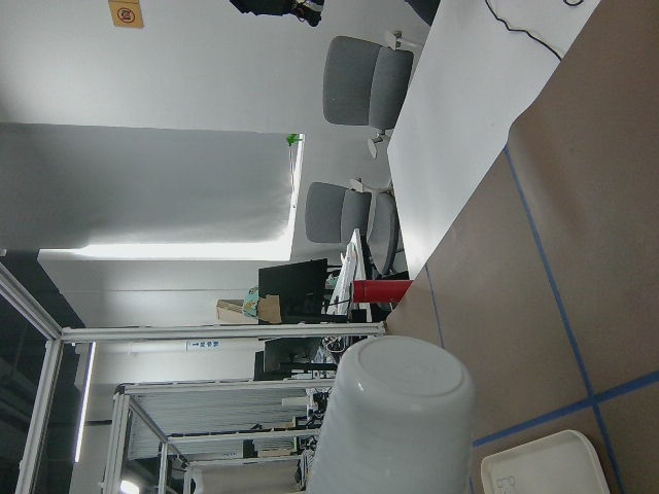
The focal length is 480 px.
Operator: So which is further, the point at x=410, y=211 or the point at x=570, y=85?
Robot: point at x=410, y=211
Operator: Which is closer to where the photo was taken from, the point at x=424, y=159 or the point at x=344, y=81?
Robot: point at x=424, y=159
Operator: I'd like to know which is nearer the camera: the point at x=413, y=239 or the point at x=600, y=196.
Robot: point at x=600, y=196
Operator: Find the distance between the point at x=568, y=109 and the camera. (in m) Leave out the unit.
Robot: 0.61
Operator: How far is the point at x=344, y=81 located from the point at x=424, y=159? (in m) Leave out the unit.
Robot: 1.19
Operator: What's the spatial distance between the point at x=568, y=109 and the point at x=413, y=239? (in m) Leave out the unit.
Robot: 0.90
